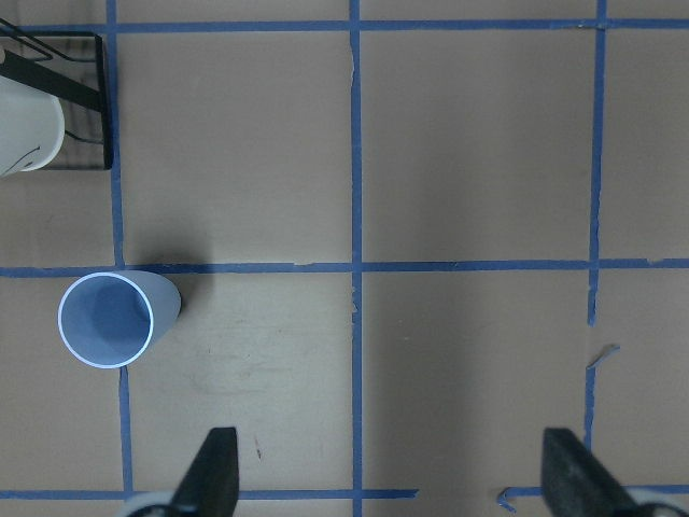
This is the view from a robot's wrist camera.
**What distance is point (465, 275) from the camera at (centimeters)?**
50.6 centimeters

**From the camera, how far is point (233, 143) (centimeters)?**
49.5 centimeters

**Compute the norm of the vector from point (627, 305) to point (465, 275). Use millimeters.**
169 millimeters

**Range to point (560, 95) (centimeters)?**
49.2 centimeters

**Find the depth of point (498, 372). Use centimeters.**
51.4 centimeters

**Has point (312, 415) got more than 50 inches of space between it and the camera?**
no

